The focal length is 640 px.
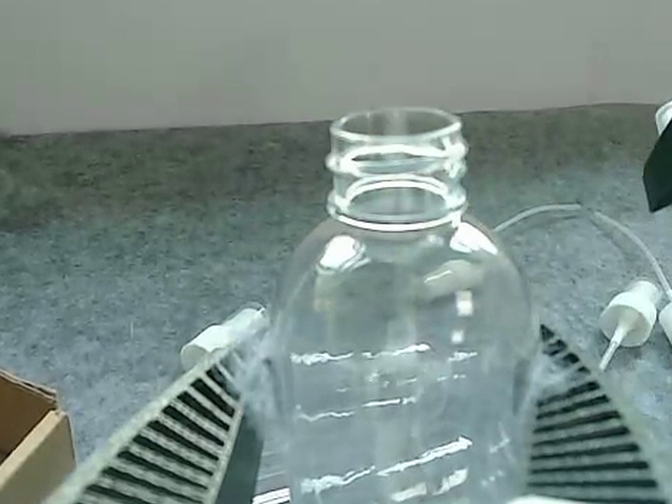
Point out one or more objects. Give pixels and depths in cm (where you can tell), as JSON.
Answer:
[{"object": "uncapped bottle", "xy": [405, 330]}, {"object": "grey tabletop", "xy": [72, 230], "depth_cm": 34.4}]

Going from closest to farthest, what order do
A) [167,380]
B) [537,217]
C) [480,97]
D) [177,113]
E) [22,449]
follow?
[22,449] < [167,380] < [537,217] < [177,113] < [480,97]

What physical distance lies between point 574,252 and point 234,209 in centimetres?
20.1

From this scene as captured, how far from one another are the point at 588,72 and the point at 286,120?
0.858ft

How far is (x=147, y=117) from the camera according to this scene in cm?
44.3

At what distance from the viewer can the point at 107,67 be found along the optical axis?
1.363 ft

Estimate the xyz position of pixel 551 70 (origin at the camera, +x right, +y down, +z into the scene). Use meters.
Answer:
(0.176, -0.148, 0.533)

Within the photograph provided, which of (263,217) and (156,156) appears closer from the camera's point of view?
(263,217)

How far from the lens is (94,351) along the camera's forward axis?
27.8 cm

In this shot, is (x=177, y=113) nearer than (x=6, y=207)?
No

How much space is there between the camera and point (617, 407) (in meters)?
0.10

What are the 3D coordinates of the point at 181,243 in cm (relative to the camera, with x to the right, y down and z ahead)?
(-8.4, -0.5, 34.6)

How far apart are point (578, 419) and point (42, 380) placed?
22.9 cm

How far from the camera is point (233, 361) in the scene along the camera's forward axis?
0.385 ft

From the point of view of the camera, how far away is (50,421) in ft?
0.65

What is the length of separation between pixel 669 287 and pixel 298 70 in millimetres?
275

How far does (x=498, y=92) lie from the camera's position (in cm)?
52.8

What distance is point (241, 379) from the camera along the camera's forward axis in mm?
115
